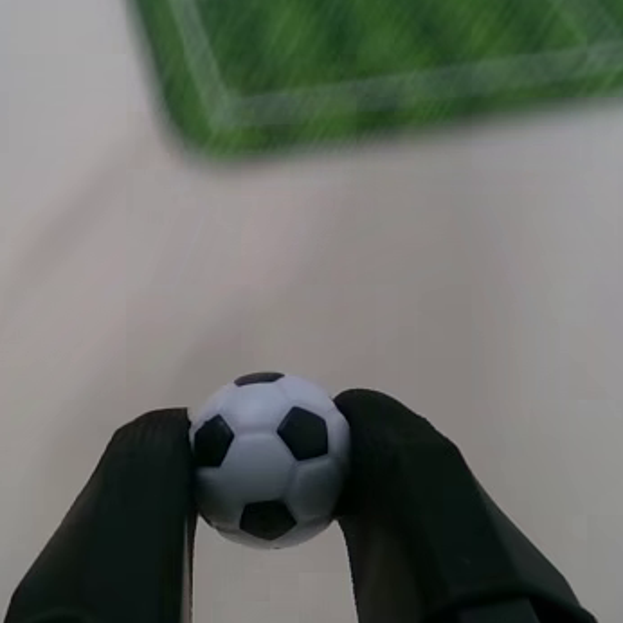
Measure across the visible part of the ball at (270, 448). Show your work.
Real span ≈ 2.2 cm
Endpoints: (262, 375), (282, 547)
Span in the image = √((282 - 262)² + (547 - 375)²) = 173 px
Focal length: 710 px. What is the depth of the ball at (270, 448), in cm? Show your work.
Depth = focal length · real span / span in the image = 710 · 2.2 / 173 = 9.0 cm
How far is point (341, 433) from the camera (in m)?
0.09
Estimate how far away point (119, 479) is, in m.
0.07
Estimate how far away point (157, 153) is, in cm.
16.4
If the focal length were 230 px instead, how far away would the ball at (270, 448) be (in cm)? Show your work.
Depth = focal length · real span / span in the image = 230 · 2.2 / 173 = 2.9 cm
